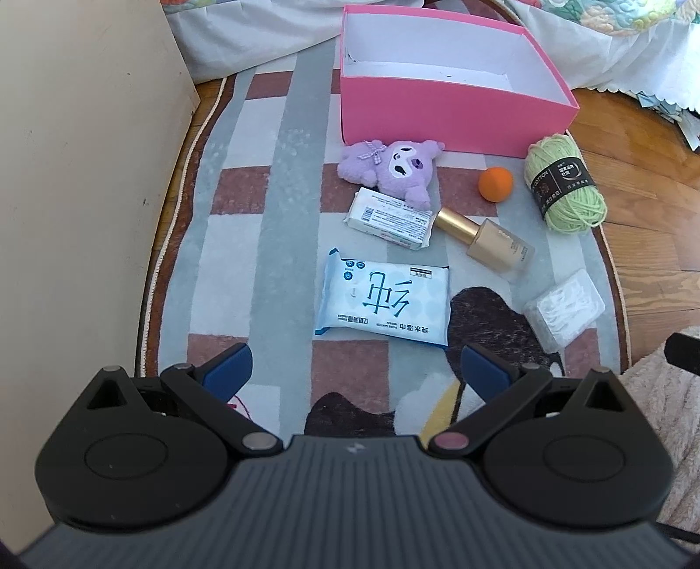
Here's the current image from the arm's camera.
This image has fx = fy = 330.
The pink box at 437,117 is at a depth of 33.1 cm.
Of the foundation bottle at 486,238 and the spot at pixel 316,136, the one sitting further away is the spot at pixel 316,136.
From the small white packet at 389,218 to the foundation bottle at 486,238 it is 10.1 cm.
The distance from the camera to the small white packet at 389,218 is 32.6 cm.
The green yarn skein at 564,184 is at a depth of 29.9 cm.
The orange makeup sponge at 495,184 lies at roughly 33.4 cm from the camera.
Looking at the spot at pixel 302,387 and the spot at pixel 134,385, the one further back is the spot at pixel 302,387.
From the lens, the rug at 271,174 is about 37.2 cm away.
